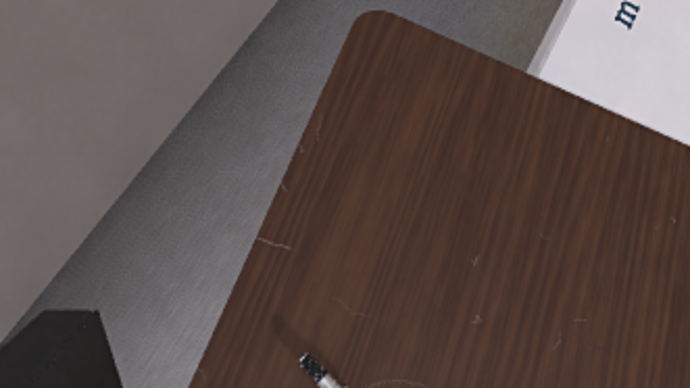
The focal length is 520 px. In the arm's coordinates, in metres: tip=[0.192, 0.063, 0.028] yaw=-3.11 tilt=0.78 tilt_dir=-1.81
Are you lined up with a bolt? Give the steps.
Bolt: pixel (326, 382)
Going straight down, the gripper lands at: (339, 357)
Offset right in the picture ≈ -0.005 m
Offset up in the picture ≈ -0.009 m
Picture right, in the arm's axes = (cos(yaw), sin(yaw)) = (cos(-3.11), sin(-3.11)) = (-1.000, -0.032)
Picture up, in the arm's axes = (-sin(yaw), cos(yaw)) = (0.032, -1.000)
Move = offset right × picture right + offset up × picture up = -0.005 × (-1.000, -0.032) + (-0.009) × (0.032, -1.000) = (0.005, 0.009) m
New position = tip + move = (0.192, 0.063) + (0.005, 0.009) = (0.197, 0.072) m
Distance to move = √(0.005² + 0.009²) = 0.010 m
Lined up (within 0.02 m)? 0.010 < 0.02, so yes
